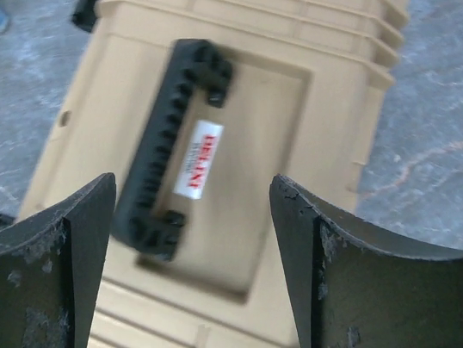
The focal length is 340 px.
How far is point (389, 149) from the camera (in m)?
0.44
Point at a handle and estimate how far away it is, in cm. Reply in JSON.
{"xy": [196, 65], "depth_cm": 20.9}
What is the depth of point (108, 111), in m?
0.25
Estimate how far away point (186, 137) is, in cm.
25.7
